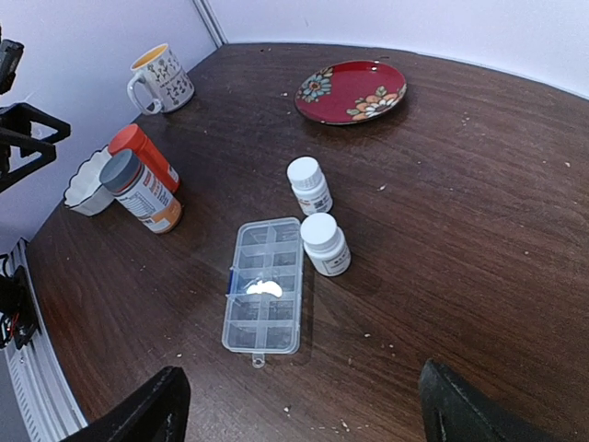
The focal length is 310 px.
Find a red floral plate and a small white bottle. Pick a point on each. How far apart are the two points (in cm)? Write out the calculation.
Red floral plate: pixel (348, 92), depth ≈ 41.6 cm
Small white bottle: pixel (324, 239), depth ≈ 23.3 cm
Difference in the image plane ≈ 20.1 cm
Depth difference = 41.6 − 23.3 = 18.3 cm
Total distance = √(difference in the image plane² + depth difference²) = √(20.1² + 18.3²) = 27.2 cm
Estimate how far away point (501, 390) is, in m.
0.177
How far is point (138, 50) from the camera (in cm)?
61.0
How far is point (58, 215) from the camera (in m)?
0.508
